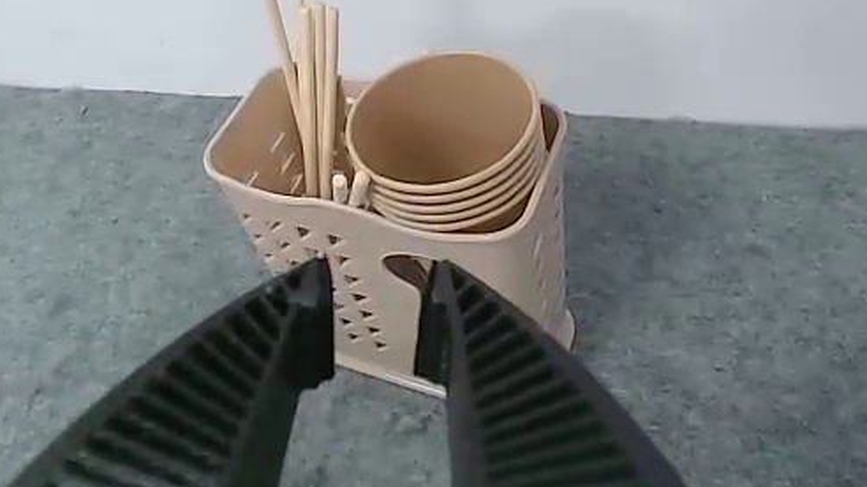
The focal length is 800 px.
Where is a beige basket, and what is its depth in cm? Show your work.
Location: (252, 157)
Edges: (241, 217), (563, 257)
Size in the image = sqrt((563 - 241)^2 + (257 - 217)^2) = 324 px
True size: about 14.0 cm
Depth = focal length * true size / size in the image = 800 * 14.0 / 324 = 34.6 cm
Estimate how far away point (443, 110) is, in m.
0.348
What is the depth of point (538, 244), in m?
0.310
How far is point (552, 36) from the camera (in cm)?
51.0
